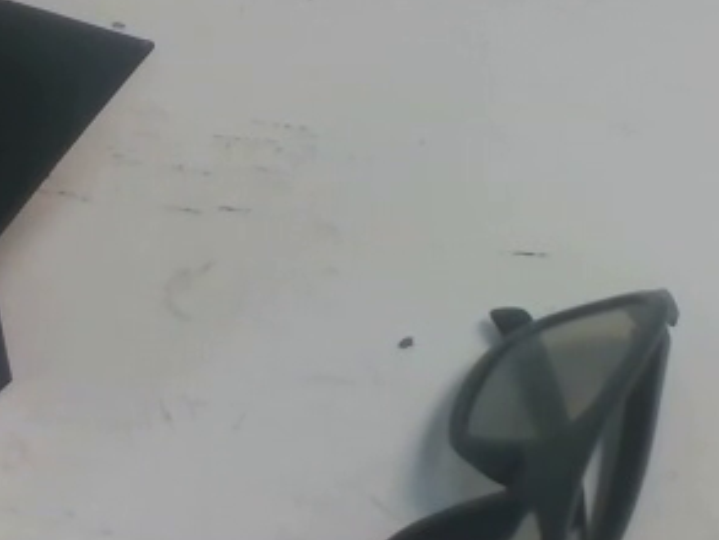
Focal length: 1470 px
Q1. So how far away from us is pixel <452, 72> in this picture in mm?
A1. 445

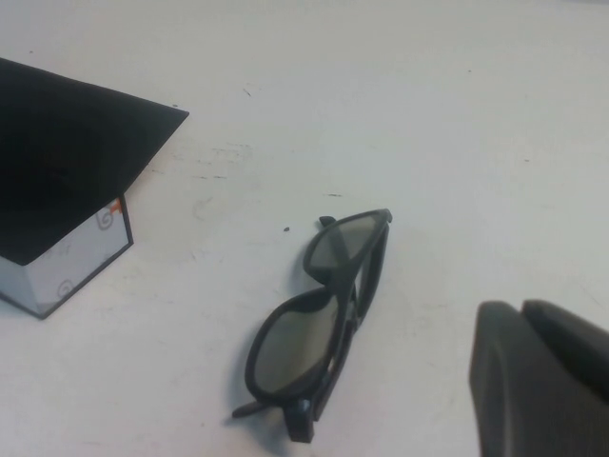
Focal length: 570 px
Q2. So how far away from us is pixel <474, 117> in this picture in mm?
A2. 458

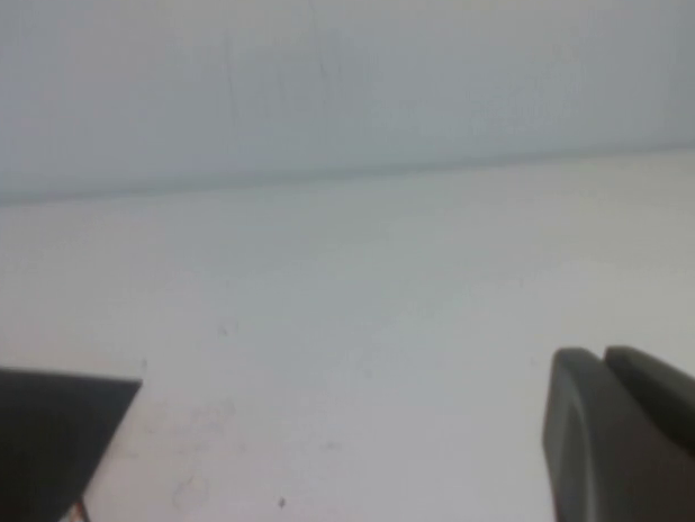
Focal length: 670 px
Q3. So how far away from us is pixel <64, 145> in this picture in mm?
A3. 727

